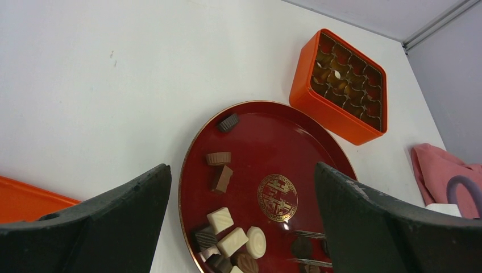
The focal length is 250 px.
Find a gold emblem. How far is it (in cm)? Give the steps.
Position in the image: (277, 197)
Endpoints: (277, 174), (277, 221)
Span in pixels = 221 − 174 = 47 px
Physical span ≈ 6.9 cm
Distance = focal length × physical span ÷ span in pixels = 250 × 6.9 ÷ 47 = 36.7 cm
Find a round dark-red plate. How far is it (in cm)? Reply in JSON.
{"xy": [267, 142], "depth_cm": 39.6}
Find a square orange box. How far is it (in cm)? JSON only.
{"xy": [329, 114], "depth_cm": 43.6}
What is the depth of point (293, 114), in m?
0.423
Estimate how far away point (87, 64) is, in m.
0.324
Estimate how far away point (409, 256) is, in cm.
6.3
